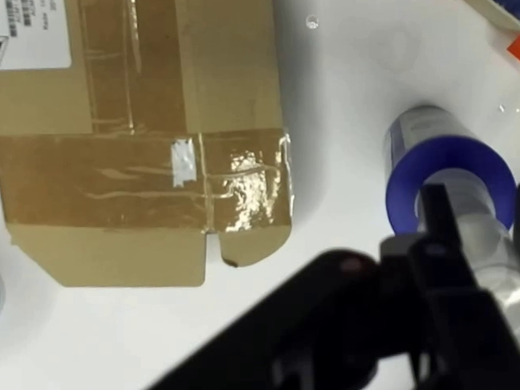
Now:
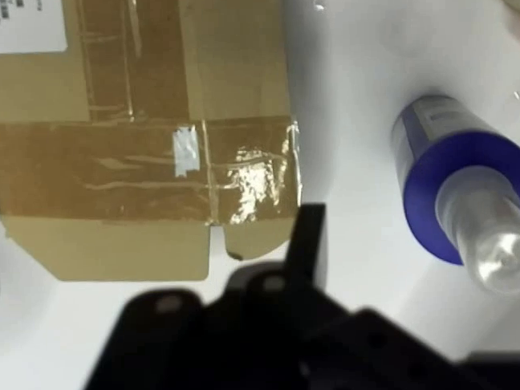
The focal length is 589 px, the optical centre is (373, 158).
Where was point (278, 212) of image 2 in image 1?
[271, 220]
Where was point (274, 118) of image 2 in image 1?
[267, 130]
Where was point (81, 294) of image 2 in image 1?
[83, 301]
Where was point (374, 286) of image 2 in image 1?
hidden
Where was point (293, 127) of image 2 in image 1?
[285, 140]
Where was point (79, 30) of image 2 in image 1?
[83, 48]
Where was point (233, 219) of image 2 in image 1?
[229, 227]
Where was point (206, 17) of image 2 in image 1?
[203, 36]
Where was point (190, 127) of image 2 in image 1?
[187, 140]
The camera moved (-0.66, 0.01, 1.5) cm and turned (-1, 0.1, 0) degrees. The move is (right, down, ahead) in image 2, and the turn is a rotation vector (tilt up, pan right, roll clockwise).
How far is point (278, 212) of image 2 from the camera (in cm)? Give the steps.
In image 1: (271, 220)
Lens distortion: small
Without the rotation = (271, 220) rotated by (1, -0.1, 0) degrees = (270, 210)
Disparity in x = 270 − 278 = -8 px, too small to triangulate
Estimated depth ≈ 29.2 cm
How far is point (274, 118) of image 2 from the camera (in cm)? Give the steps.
In image 1: (267, 130)
Lens distortion: small
Without the rotation = (267, 130) rotated by (1, -0.1, 0) degrees = (266, 120)
Disparity in x = 266 − 274 = -8 px, too small to triangulate
Estimated depth ≈ 28.2 cm
